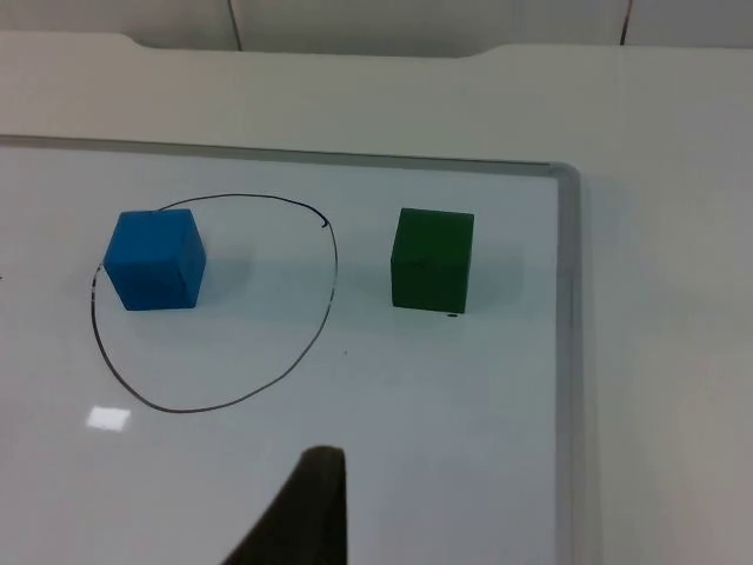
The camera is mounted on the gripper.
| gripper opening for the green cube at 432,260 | 5.0 cm |
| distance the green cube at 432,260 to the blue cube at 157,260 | 17.8 cm |
